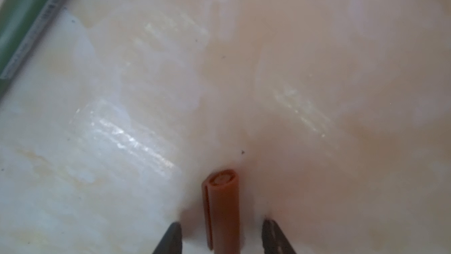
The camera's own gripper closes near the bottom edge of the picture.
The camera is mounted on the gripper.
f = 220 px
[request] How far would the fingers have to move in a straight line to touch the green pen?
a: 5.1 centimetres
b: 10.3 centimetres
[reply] b
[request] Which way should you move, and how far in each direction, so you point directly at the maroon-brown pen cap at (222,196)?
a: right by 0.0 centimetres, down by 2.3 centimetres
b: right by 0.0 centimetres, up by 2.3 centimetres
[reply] b
